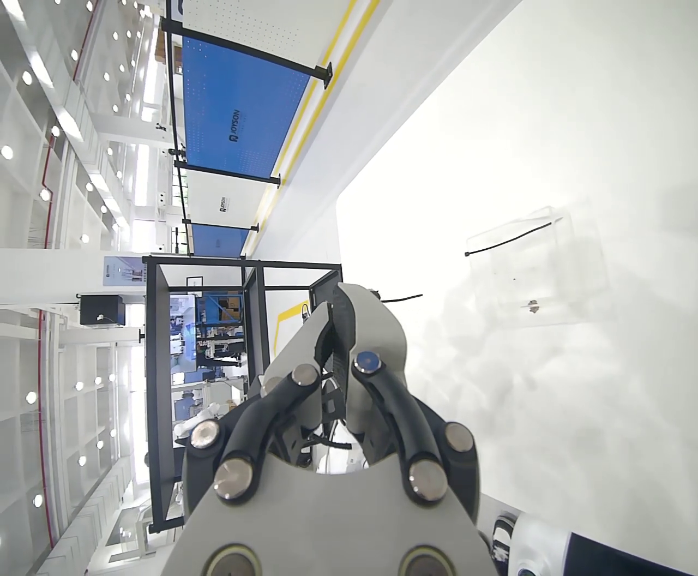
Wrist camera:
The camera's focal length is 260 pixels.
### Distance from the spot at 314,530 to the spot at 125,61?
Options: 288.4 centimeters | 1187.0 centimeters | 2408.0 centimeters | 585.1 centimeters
585.1 centimeters

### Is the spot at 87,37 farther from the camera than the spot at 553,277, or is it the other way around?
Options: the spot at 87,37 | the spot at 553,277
the spot at 87,37

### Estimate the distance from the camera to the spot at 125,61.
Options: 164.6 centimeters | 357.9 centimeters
357.9 centimeters

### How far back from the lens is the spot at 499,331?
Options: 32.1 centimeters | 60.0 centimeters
32.1 centimeters

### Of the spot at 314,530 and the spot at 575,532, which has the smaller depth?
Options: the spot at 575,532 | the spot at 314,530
the spot at 314,530

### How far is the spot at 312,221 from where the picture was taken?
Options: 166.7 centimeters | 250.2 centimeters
250.2 centimeters

